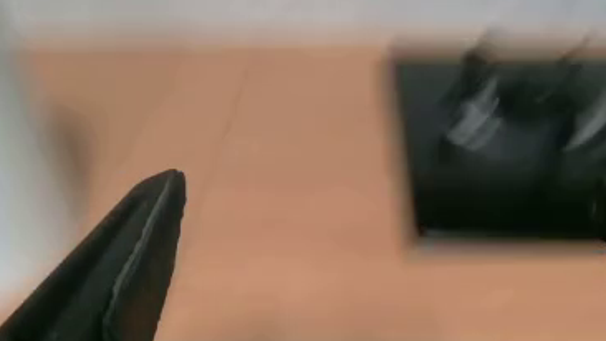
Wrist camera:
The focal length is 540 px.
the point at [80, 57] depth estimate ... 763 millimetres
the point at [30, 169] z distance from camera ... 419 millimetres
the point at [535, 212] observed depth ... 475 millimetres
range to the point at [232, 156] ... 564 millimetres
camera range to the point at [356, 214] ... 483 millimetres
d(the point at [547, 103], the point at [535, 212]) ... 201 millimetres
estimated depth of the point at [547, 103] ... 619 millimetres
